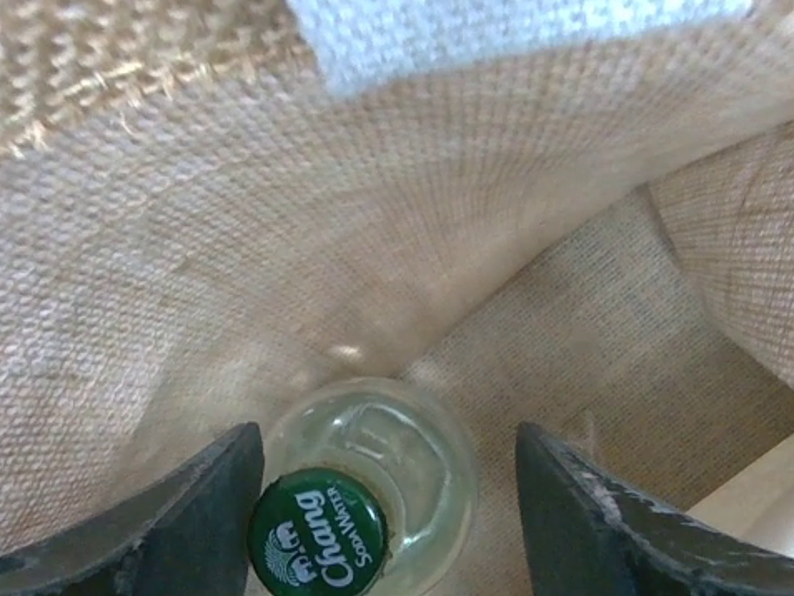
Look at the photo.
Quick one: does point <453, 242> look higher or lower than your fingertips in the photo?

higher

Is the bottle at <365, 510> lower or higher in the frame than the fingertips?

lower

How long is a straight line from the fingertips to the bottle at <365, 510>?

roughly 35 millimetres

